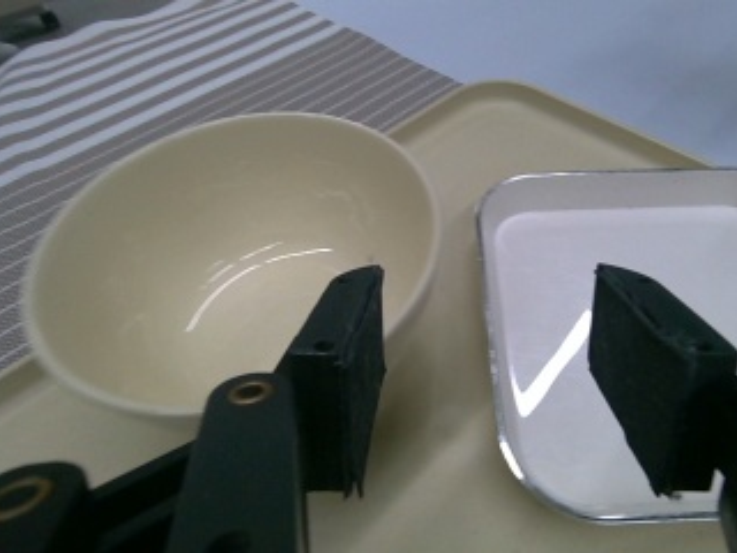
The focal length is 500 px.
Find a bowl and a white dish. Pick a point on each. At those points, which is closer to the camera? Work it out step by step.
Bowl: pixel (192, 252), depth ≈ 19.8 cm
White dish: pixel (717, 231), depth ≈ 23.7 cm
Comparison: 19.8 < 23.7
Closer to the camera: bowl
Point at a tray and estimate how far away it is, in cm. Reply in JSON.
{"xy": [447, 501], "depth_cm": 16.4}
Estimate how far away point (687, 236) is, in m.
0.24
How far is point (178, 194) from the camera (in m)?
0.19
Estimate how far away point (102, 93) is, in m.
0.33
